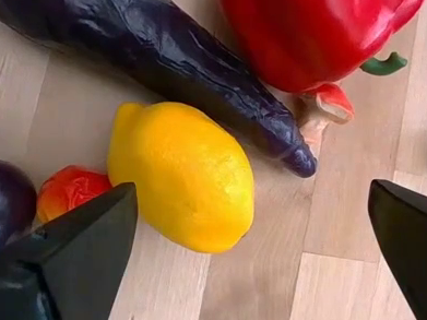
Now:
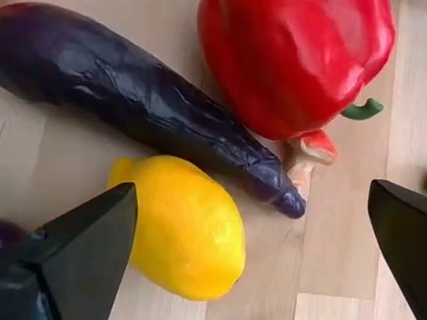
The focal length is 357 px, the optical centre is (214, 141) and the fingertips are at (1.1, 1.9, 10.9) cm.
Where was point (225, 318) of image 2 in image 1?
[228, 275]
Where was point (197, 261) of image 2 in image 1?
[205, 211]
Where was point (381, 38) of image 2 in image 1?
out of view
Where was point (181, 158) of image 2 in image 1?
[191, 106]
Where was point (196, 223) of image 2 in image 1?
[206, 173]
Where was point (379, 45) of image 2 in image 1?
out of view
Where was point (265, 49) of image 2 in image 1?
out of view
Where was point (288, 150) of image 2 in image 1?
[302, 106]
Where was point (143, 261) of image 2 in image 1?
[149, 210]
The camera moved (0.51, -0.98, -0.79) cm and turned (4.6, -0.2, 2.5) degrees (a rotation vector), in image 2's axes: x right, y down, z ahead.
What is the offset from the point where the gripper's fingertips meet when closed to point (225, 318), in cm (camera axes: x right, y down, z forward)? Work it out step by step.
Match in image 1: (228, 275)
Lens distortion: small
With the camera's turn undone = (228, 275) rotated by (-4.6, 0.2, -2.5) degrees = (236, 308)
Parallax in x = 236 − 225 = 11 px
Pixels from centre = 236 − 214 = 22 px
Depth = (focal length × move right − pixels from centre × move ahead) ÷ parallax = (357 × 0.51 − 22 × (-0.79)) ÷ 11 = (182.07 − (-17.38)) ÷ 11 = 199.45 ÷ 11 = 18.1 cm
Right of the camera = (x − centre x) × depth ÷ focal length = (225 − 214) × 18.1 ÷ 357 = 0.6 cm
Down from the camera = (y − centre y) × depth ÷ focal length = (318 − 141) × 18.1 ÷ 357 = 9.0 cm
From the fingertips = (right, down, depth) − fingertips = (0.6, 9.0, 18.1) − (1.1, 1.9, 10.9) = (-0.5, 7.1, 7.2) cm
Would the fingertips close on that exact spot? no
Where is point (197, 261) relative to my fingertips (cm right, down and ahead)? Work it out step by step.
Match in image 1: (205, 211)
Lens distortion: small
With the camera's turn undone = (205, 211) rotated by (-4.6, 0.2, -2.5) degrees = (210, 242)
Parallax in y = 242 − 261 = -19 px
Pixels from centre = 242 − 141 = 101 px
Depth = (focal length × move down − pixels from centre × move ahead) ÷ parallax = (357 × (-0.98) − 101 × (-0.79)) ÷ (-19) = (-349.86 − (-79.79)) ÷ (-19) = -270.07 ÷ (-19) = 14.2 cm
Right of the camera = (x − centre x) × depth ÷ focal length = (197 − 214) × 14.2 ÷ 357 = -0.7 cm
Down from the camera = (y − centre y) × depth ÷ focal length = (261 − 141) × 14.2 ÷ 357 = 4.8 cm
From the fingertips = (right, down, depth) − fingertips = (-0.7, 4.8, 14.2) − (1.1, 1.9, 10.9) = (-1.8, 2.9, 3.3) cm
Would the fingertips close on that exact spot? no
